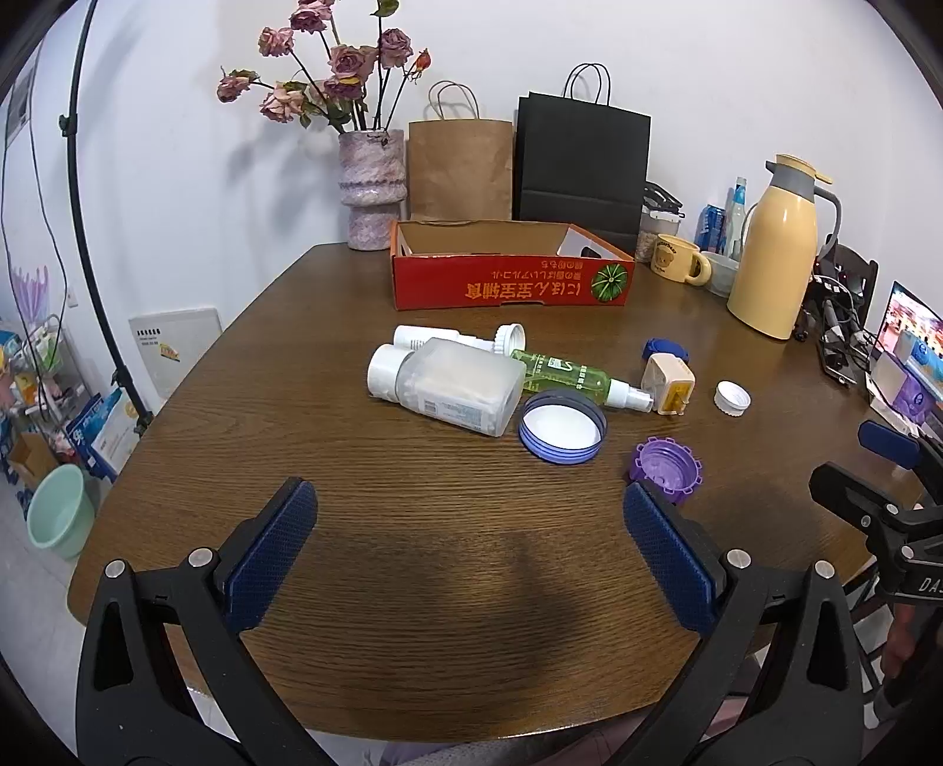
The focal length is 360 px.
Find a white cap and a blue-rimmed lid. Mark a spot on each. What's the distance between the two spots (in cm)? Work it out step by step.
White cap: pixel (388, 360), depth ≈ 26.8 cm
Blue-rimmed lid: pixel (561, 426), depth ≈ 27.0 cm
Difference across the image ≈ 14.1 cm
Depth difference = 27.0 − 26.8 = 0.2 cm
Total distance = √(difference across the image² + depth difference²) = √(14.1² + 0.2²) = 14.1 cm
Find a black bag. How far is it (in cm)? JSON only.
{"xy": [581, 155], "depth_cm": 55.7}
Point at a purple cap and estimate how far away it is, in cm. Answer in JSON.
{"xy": [663, 461], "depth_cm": 22.7}
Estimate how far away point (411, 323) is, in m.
0.406
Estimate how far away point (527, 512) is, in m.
0.210
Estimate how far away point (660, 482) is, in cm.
21.3
